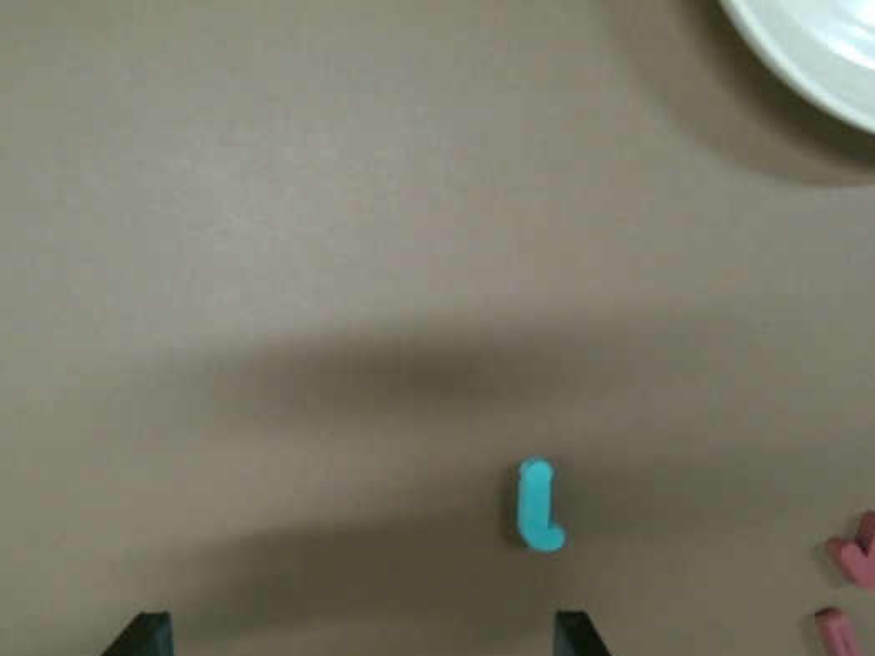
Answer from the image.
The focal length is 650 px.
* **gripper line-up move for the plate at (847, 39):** 0.156 meters to the right; 0.170 meters up
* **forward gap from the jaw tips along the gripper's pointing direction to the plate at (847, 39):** 0.064 meters
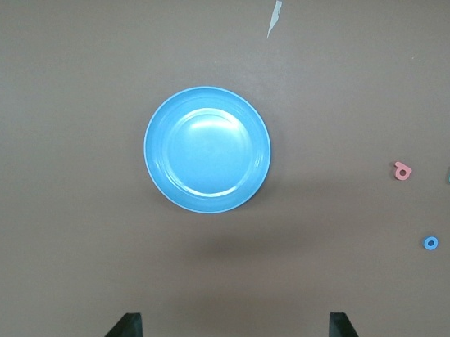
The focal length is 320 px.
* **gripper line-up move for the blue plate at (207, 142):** 0.069 meters to the left; 0.123 meters up
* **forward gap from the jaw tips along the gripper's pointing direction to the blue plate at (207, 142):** 0.362 meters
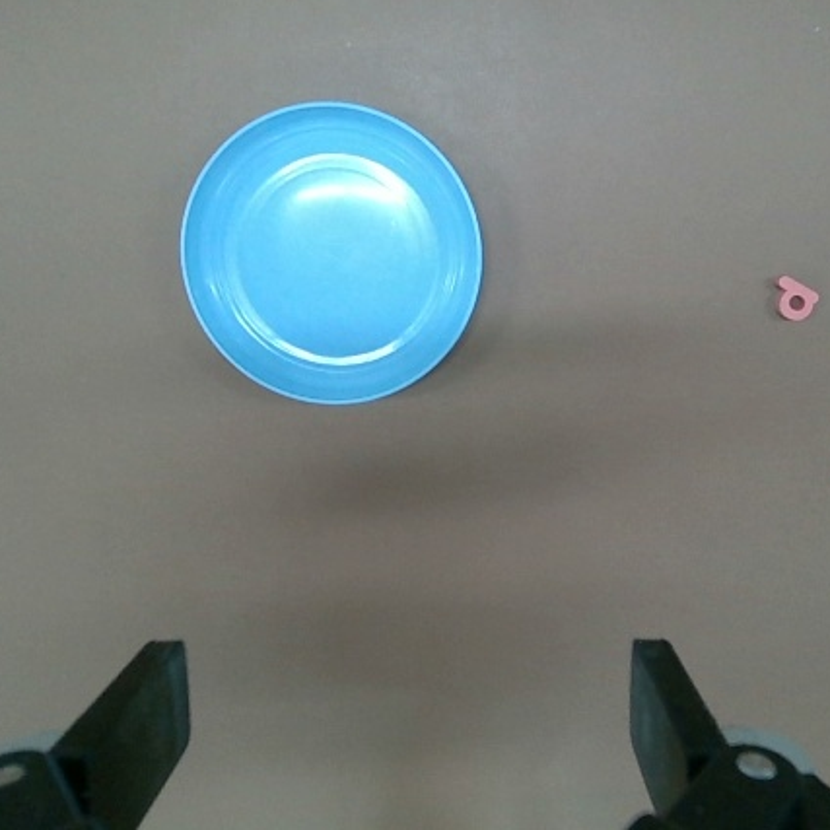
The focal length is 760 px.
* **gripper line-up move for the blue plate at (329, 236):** 0.078 meters to the left; 0.123 meters up
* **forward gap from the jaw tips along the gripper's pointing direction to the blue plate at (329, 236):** 0.360 meters
